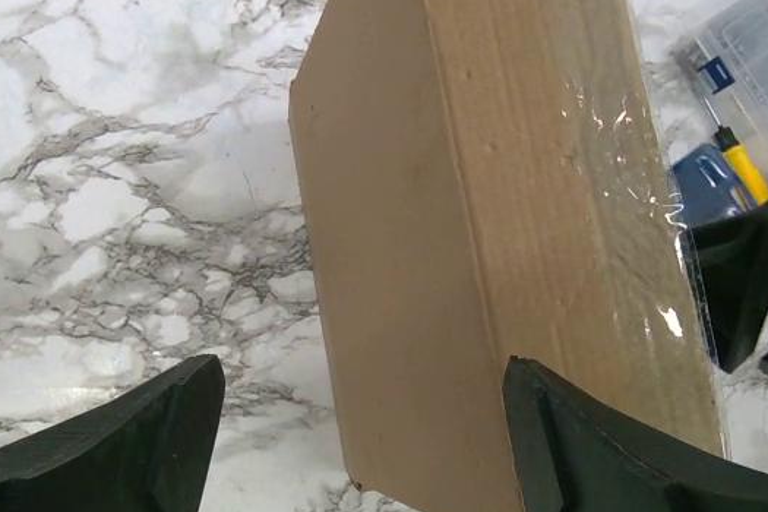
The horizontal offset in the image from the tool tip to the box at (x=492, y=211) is four centimetres right.
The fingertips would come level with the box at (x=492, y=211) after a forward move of five centimetres.
